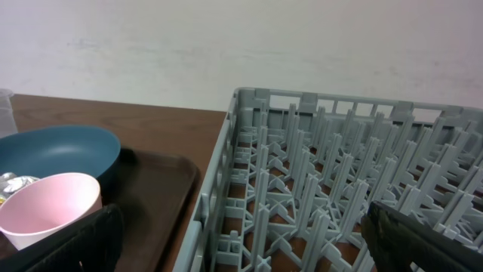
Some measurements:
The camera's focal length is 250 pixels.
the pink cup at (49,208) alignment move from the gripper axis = left by 18.7 cm, then down by 9.3 cm
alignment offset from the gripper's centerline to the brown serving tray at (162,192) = left by 11.3 cm, then down by 15.3 cm
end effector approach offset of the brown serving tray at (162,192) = 21.6 cm
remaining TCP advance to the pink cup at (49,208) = 11.3 cm
